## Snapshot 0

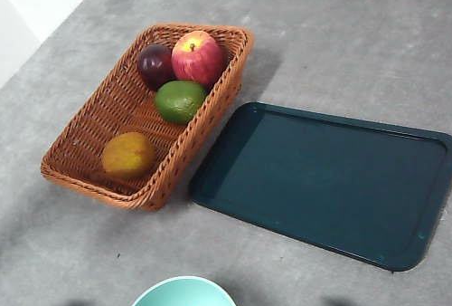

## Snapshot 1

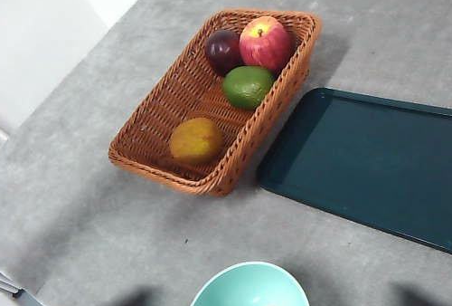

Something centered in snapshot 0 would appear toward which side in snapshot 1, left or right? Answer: right
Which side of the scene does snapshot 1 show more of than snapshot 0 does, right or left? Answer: left
